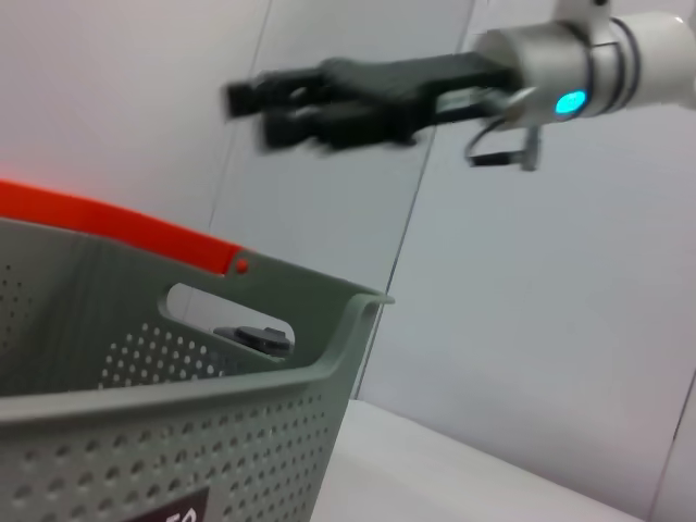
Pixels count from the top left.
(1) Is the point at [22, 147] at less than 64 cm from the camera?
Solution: yes
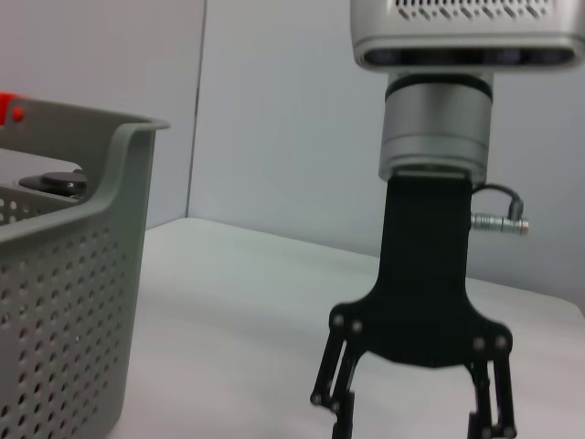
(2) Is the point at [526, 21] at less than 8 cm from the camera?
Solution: no
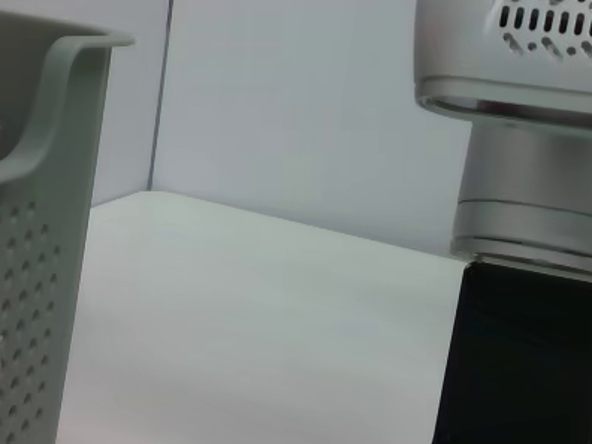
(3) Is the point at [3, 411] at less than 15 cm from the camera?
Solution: no
